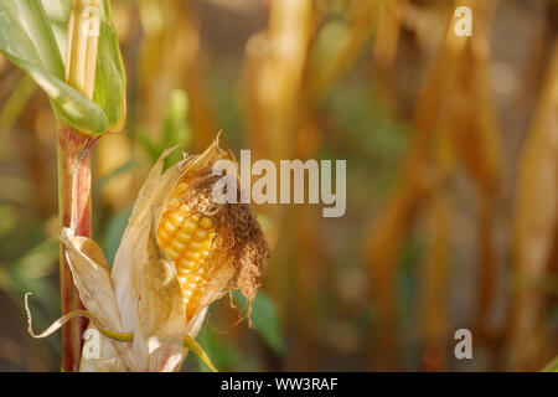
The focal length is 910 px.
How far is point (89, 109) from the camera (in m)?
0.608
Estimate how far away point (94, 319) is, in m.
0.652
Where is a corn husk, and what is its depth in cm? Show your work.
Position in the image: (151, 272)
Opposite edges: (84, 369), (233, 158)
Apparent size = sqrt((233 - 84)^2 + (369 - 158)^2) = 258 px
Real size ≈ 18.7 cm
Depth = focal length * real size / apparent size = 910 * 18.7 / 258 = 66.0 cm
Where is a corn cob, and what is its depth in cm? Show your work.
Position in the image: (187, 247)
Opposite edges: (179, 184), (192, 315)
Apparent size = sqrt((192 - 179)^2 + (315 - 184)^2) = 132 px
Real size ≈ 9.6 cm
Depth = focal length * real size / apparent size = 910 * 9.6 / 132 = 66.2 cm
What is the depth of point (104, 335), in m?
0.661
